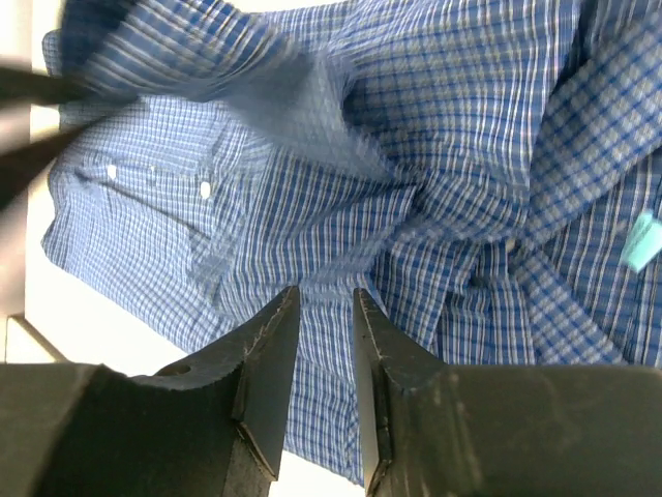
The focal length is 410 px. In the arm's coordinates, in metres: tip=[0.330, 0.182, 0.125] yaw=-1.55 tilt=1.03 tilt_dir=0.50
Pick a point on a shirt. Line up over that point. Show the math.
Shirt: at (467, 125)
Where the gripper would land: (414, 283)
Offset right in the picture ≈ 0.024 m
Offset up in the picture ≈ 0.078 m
Picture right, in the arm's axes = (cos(yaw), sin(yaw)) = (cos(-1.55), sin(-1.55)) = (0.021, -1.000)
Picture up, in the arm's axes = (-sin(yaw), cos(yaw)) = (1.000, 0.021)
Move = offset right · picture right + offset up · picture up = 0.024 · (0.021, -1.000) + 0.078 · (1.000, 0.021) = (0.079, -0.022) m
New position = tip + move = (0.330, 0.182) + (0.079, -0.022) = (0.409, 0.160) m
Distance to move = √(0.079² + (-0.022)²) = 0.082 m
Lined up already (within 0.02 m)? 0.082 ≥ 0.02, so no
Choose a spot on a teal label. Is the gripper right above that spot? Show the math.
Teal label: at (644, 244)
Where the gripper would land: (414, 283)
Offset right in the picture ≈ 0.093 m
Offset up in the picture ≈ 0.020 m
Picture right, in the arm's axes = (cos(yaw), sin(yaw)) = (cos(-1.55), sin(-1.55)) = (0.021, -1.000)
Picture up, in the arm's axes = (-sin(yaw), cos(yaw)) = (1.000, 0.021)
Move = offset right · picture right + offset up · picture up = 0.093 · (0.021, -1.000) + 0.020 · (1.000, 0.021) = (0.022, -0.093) m
New position = tip + move = (0.330, 0.182) + (0.022, -0.093) = (0.352, 0.089) m
Distance to move = √(0.022² + (-0.093)²) = 0.096 m
Lined up (within 0.02 m)? 0.096 ≥ 0.02, so no
